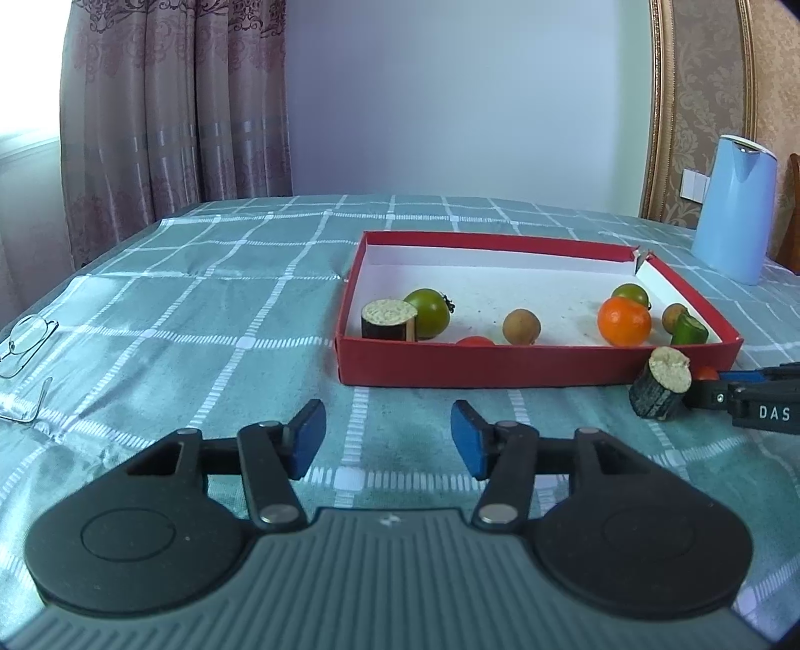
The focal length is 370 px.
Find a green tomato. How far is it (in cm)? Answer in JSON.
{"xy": [434, 310], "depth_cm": 24.1}
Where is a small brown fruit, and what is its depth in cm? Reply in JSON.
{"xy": [520, 326], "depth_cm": 23.6}
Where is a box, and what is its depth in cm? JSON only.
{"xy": [490, 276], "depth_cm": 34.5}
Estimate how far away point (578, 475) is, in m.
0.070
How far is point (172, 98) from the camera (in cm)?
67.1
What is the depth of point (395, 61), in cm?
100.1
